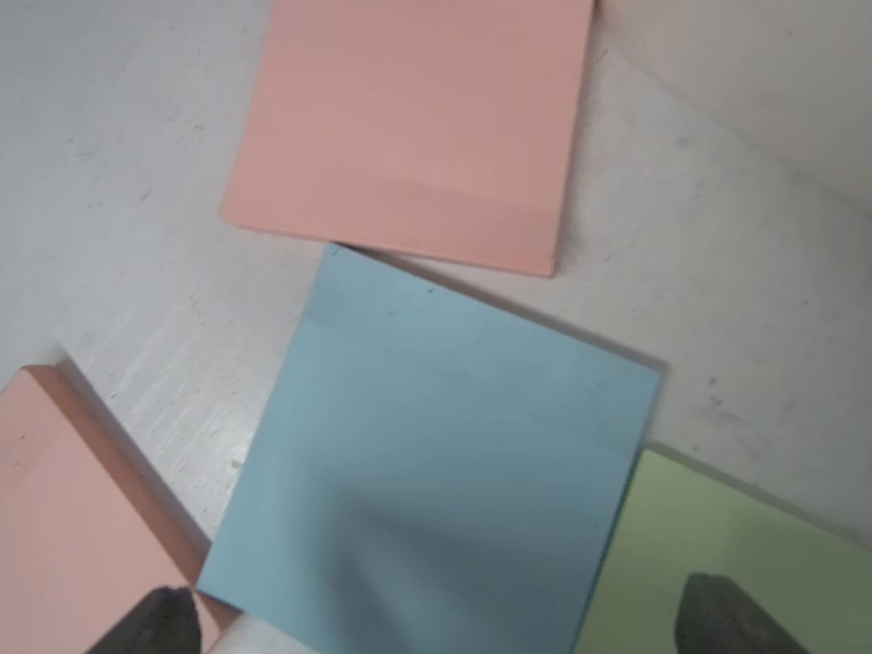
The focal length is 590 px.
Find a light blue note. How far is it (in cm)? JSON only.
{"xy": [418, 523], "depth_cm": 12.6}
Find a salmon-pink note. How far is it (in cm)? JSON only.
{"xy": [406, 145], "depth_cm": 13.8}
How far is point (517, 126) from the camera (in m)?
0.132
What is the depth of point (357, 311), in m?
0.135
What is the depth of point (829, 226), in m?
0.120
